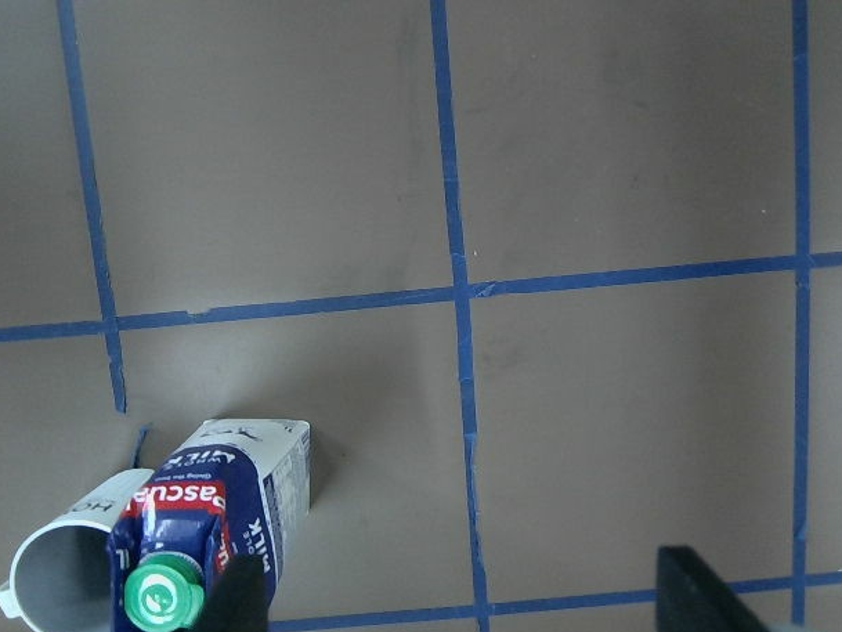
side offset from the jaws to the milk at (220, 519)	Left 97 millimetres.
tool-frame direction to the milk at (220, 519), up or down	Down.
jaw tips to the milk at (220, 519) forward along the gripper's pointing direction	126 millimetres.
